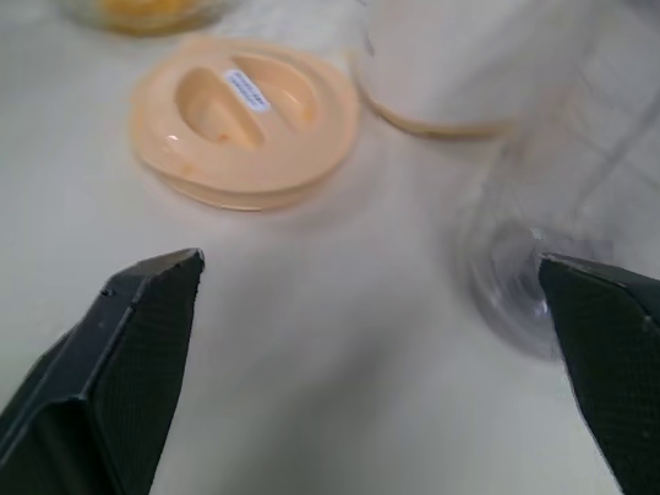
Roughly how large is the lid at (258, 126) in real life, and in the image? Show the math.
Real size ≈ 12.6 cm
Edges: (132, 108), (353, 140)
Apparent size = sqrt((353 - 132)^2 + (140 - 108)^2) = 223 px
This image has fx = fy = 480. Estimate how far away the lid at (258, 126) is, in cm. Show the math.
Depth = focal length * real size / apparent size = 480 * 12.6 / 223 = 27.1 cm
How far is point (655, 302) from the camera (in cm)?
7.0
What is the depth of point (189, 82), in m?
0.284
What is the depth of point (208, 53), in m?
0.298
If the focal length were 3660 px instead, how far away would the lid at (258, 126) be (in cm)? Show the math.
Depth = focal length * real size / apparent size = 3660 * 12.6 / 223 = 206.8 cm
